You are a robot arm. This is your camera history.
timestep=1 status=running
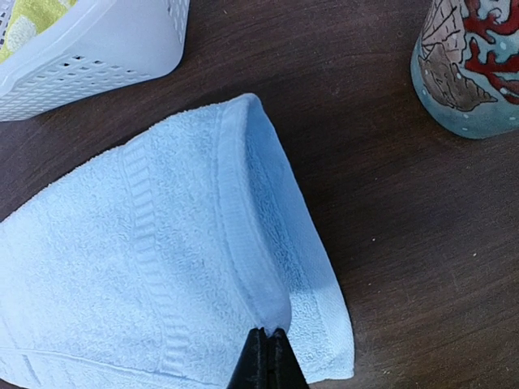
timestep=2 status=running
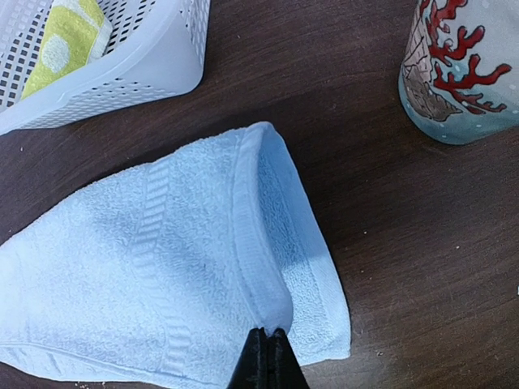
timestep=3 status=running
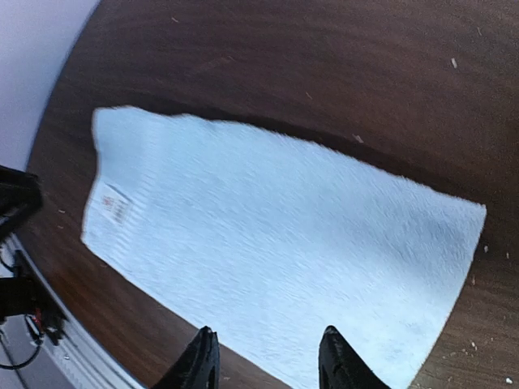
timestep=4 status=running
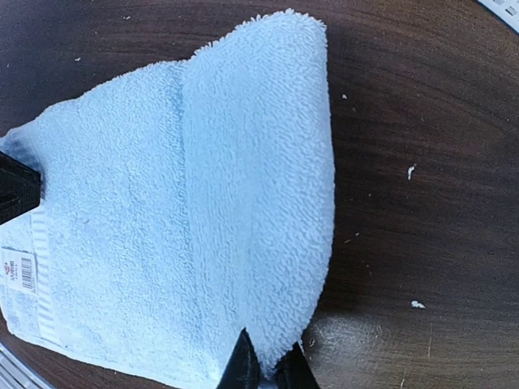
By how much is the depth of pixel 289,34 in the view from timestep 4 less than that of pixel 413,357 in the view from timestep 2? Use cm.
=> 6.4
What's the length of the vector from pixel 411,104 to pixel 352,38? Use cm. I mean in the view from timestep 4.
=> 4.6
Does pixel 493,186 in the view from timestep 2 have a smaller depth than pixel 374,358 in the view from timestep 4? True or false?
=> False.
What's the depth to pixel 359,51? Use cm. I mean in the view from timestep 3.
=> 19.5
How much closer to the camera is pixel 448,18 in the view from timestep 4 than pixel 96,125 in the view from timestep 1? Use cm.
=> 6.3
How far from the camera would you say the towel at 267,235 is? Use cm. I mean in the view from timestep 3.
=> 20.0
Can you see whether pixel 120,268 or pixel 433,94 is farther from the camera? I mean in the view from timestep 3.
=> pixel 120,268
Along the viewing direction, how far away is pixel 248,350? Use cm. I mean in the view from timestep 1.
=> 7.5
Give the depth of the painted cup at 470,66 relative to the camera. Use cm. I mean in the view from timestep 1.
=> 7.5
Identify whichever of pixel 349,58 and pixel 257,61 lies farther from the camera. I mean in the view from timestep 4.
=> pixel 349,58
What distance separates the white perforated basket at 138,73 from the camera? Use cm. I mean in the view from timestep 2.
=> 12.8
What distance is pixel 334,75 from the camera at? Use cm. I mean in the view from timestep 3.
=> 20.1
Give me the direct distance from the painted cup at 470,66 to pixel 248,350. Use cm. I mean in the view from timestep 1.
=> 12.7
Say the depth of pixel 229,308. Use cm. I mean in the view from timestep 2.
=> 15.2
